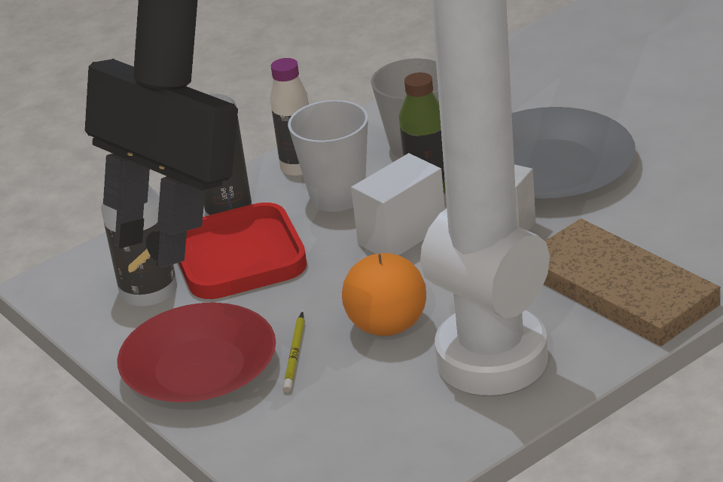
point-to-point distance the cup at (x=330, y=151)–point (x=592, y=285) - 0.33 m
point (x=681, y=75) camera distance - 2.17 m
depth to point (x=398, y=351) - 1.78 m
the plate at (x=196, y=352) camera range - 1.81 m
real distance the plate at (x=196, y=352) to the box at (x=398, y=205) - 0.26 m
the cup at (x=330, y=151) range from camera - 1.94 m
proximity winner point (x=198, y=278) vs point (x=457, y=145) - point (x=457, y=145)
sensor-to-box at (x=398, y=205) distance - 1.89 m
